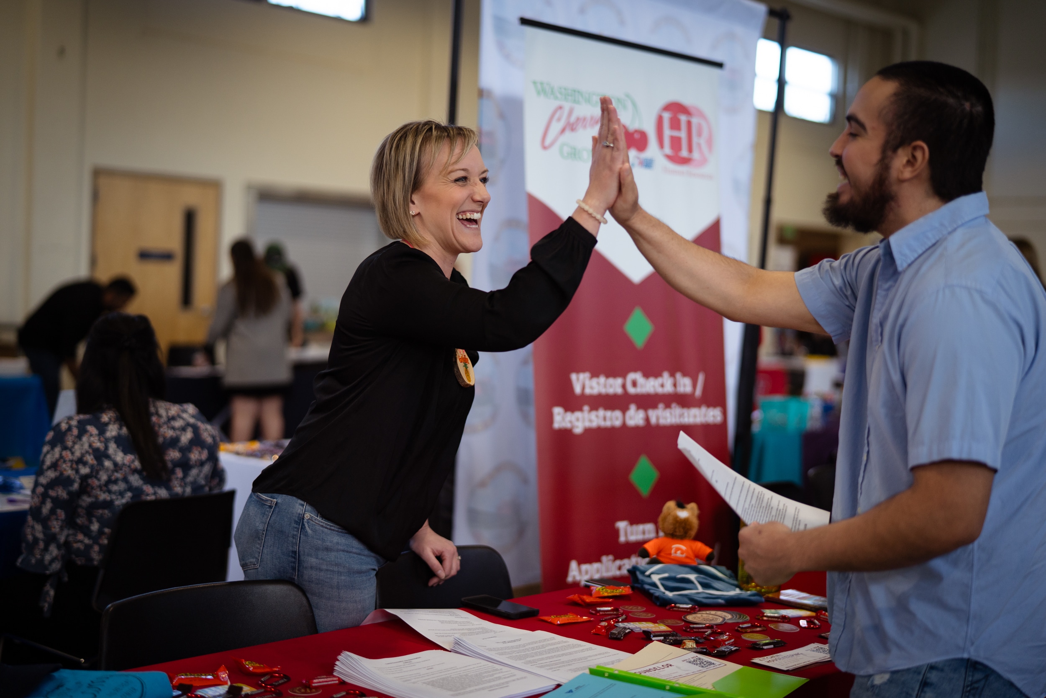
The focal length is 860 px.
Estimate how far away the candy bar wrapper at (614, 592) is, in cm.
176.4
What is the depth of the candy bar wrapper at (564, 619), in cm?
156.0
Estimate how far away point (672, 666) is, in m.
1.316
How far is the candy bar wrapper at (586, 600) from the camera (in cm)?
169.6
